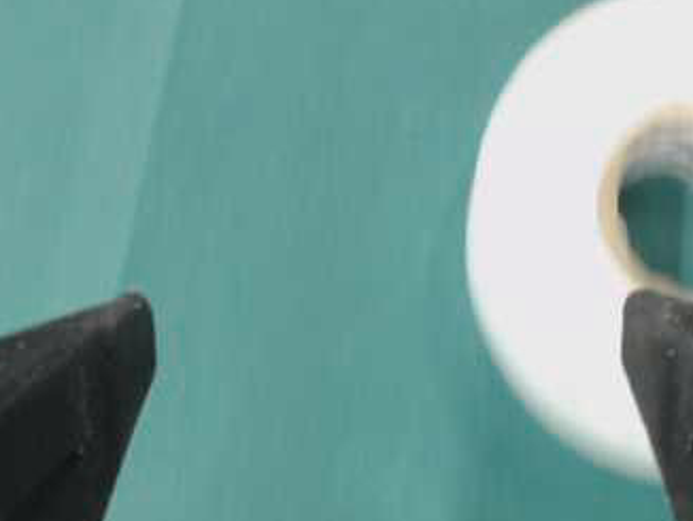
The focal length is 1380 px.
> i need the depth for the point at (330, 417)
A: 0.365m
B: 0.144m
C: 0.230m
C
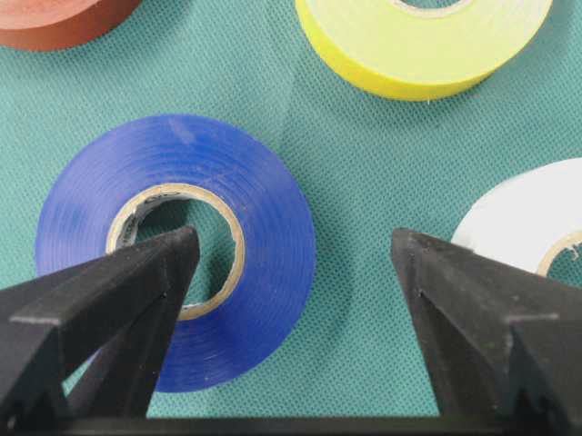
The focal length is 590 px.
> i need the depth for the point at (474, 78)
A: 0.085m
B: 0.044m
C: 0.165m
C
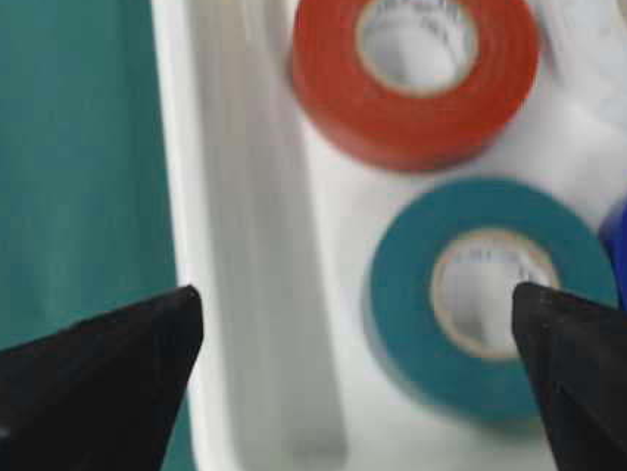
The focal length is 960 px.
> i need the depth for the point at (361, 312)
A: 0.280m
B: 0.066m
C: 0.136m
A
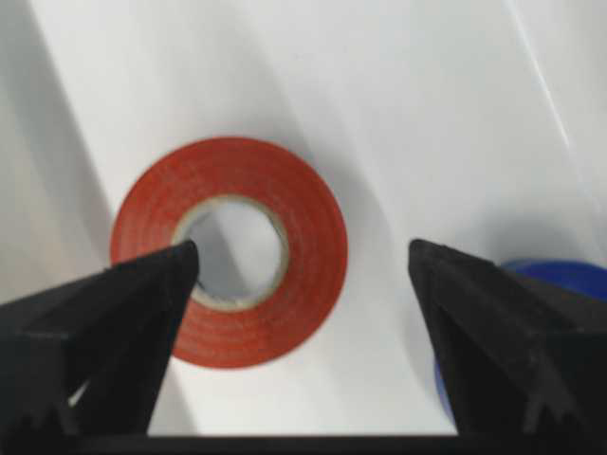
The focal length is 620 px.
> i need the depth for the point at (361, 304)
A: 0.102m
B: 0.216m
B
